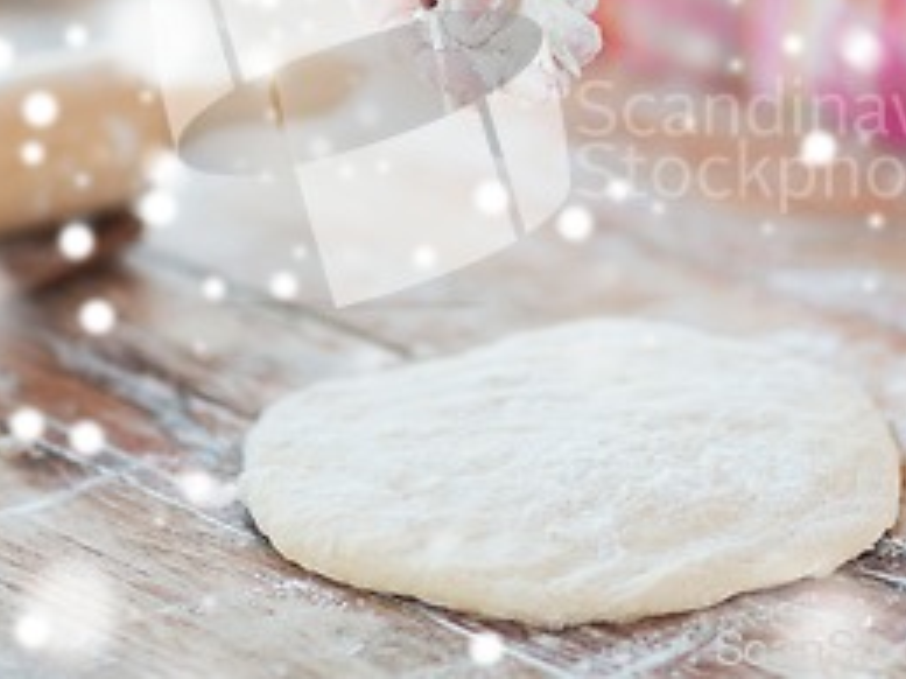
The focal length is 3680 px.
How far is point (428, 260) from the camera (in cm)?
145.2
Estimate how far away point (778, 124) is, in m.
1.616
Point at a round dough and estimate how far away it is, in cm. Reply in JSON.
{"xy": [578, 474], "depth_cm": 124.0}
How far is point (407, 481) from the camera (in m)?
1.242
